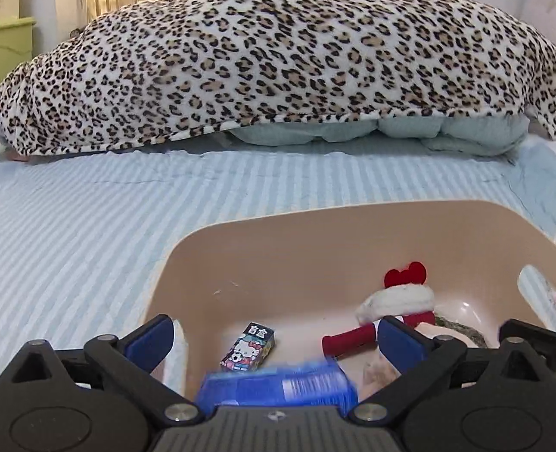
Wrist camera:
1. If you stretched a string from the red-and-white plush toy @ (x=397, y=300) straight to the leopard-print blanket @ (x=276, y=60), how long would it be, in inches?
17.2 inches.
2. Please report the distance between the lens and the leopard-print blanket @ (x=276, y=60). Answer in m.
0.496 metres.
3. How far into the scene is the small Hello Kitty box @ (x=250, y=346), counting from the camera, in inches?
9.6 inches.
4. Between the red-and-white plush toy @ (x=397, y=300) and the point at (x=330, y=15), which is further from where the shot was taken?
The point at (x=330, y=15).
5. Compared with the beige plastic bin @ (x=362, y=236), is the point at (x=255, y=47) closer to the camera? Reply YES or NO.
NO.
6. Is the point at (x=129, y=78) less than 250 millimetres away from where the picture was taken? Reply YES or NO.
NO.
